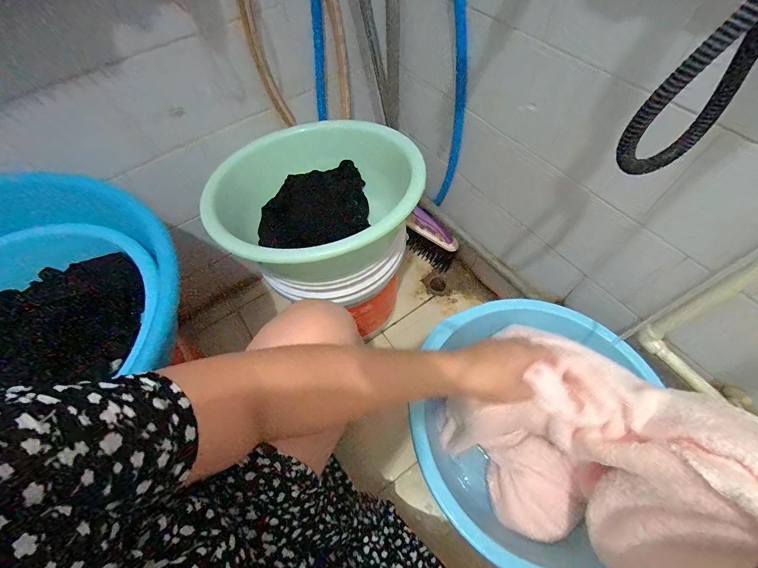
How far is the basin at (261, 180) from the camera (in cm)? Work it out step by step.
Edge pixels: (200, 197), (420, 197)
Physical span ≈ 38.8 cm
Span in the image = 420 - 200 = 220 px
Focal length ≈ 330 px
Distance = focal length · physical span / span in the image = 330 · 38.8 / 220 = 58.2 cm
